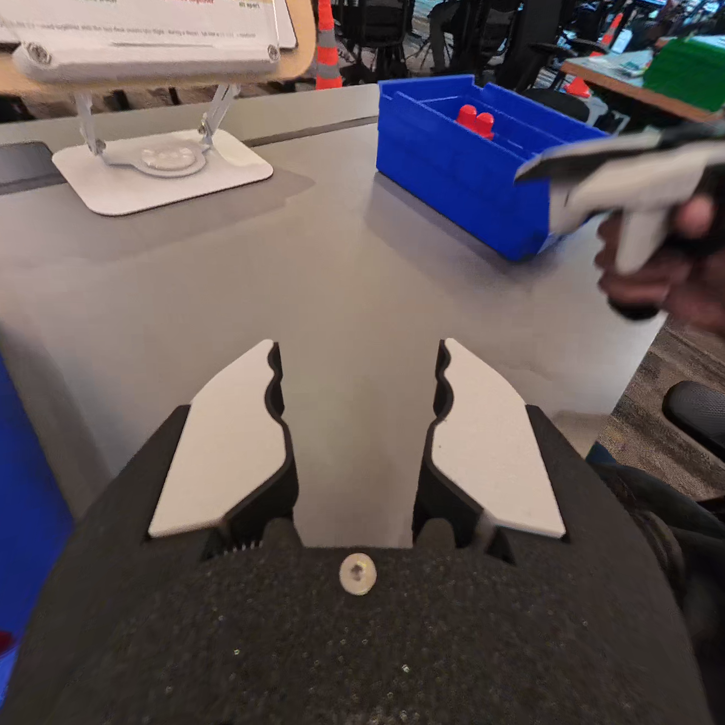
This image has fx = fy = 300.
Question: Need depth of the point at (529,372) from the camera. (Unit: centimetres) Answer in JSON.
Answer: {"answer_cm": 28.7}

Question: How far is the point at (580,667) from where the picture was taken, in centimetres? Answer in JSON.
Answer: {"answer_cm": 4.0}

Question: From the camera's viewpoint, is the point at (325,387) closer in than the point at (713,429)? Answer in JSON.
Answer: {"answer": true}

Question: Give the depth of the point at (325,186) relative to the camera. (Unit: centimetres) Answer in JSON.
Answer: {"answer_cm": 43.1}

